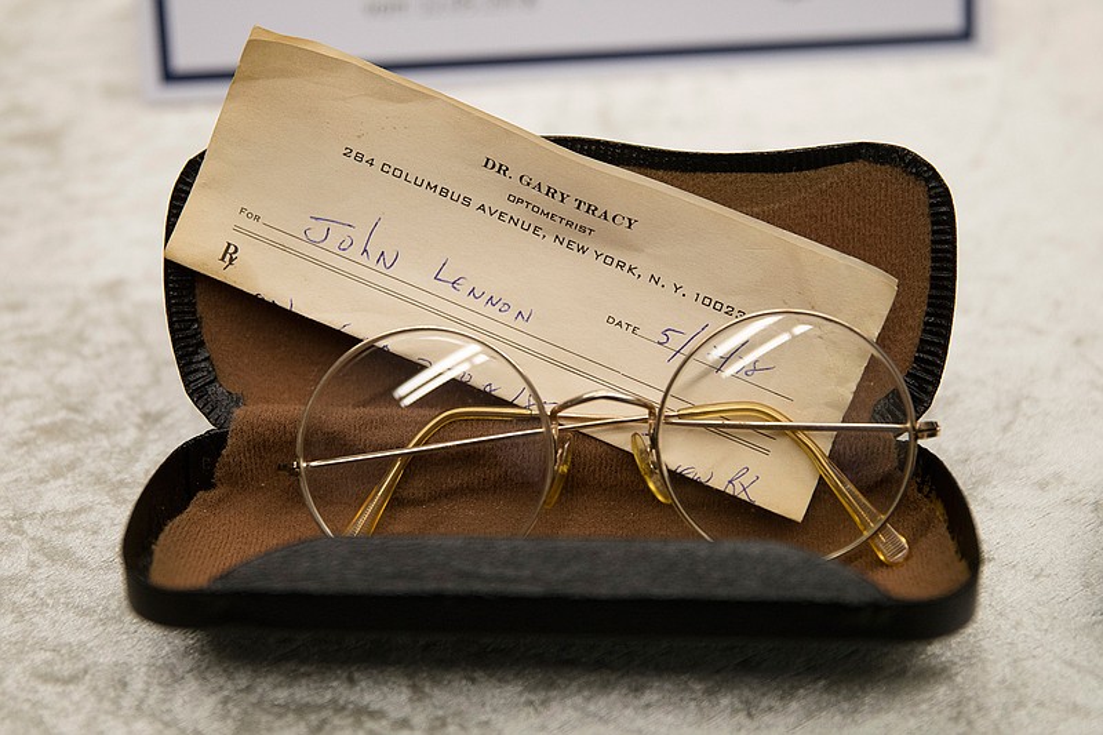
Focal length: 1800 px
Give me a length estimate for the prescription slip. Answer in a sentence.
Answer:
From one end to the other, the prescription slip is roughly 14.1 cm.
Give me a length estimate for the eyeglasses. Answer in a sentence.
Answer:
From one end to the other, the eyeglasses is roughly 12.6 cm.
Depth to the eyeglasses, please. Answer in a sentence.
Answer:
From the lens, the eyeglasses is about 35.8 cm away.
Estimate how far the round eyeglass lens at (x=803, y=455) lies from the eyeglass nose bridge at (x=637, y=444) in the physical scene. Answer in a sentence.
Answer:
The round eyeglass lens at (x=803, y=455) lies at a distance from the eyeglass nose bridge at (x=637, y=444) of about 3.3 cm.
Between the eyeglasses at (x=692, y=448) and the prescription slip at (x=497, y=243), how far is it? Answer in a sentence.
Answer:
The segment joining the prescription slip at (x=497, y=243) and the eyeglasses at (x=692, y=448) has a length of 5.8 cm.
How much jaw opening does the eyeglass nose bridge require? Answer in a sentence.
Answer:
Edge to edge, the eyeglass nose bridge spans 2.1 cm.
